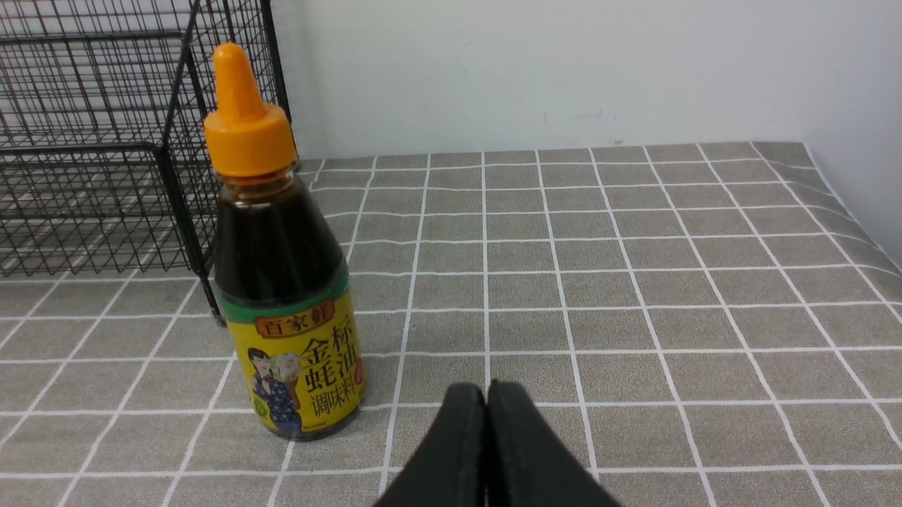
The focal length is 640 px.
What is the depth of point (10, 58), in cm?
52.6
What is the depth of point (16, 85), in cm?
54.0
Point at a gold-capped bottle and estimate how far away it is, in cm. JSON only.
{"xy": [283, 294], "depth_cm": 26.8}
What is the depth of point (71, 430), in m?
0.33
